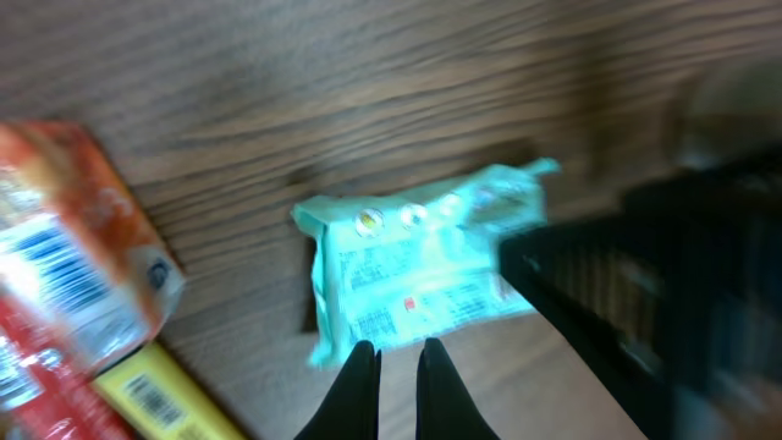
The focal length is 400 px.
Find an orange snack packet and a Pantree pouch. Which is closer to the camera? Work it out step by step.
Orange snack packet: pixel (91, 273), depth ≈ 11.6 cm
Pantree pouch: pixel (408, 282), depth ≈ 17.7 cm
Depths: 11.6 < 17.7
Closer: orange snack packet
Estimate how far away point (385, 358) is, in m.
0.21
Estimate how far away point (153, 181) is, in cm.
15.9
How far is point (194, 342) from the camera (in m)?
0.18
